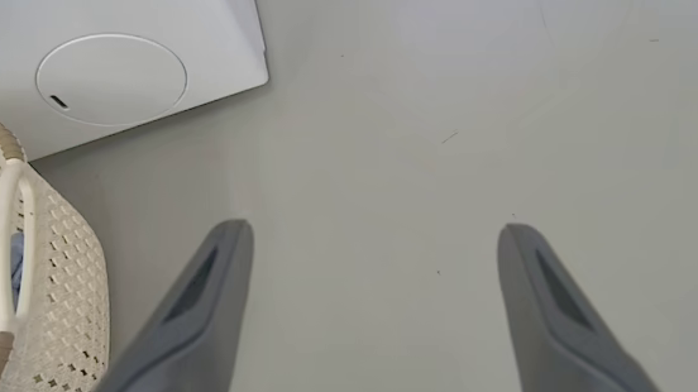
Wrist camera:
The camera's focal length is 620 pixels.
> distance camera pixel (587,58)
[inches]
I'd say 18.0 in.
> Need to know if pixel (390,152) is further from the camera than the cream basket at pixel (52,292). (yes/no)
yes
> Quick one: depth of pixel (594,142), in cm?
42.9 cm from the camera.
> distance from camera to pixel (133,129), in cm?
52.0 cm from the camera.
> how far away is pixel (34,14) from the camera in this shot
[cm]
37.3 cm, roughly.
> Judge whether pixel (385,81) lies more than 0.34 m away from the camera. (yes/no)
yes
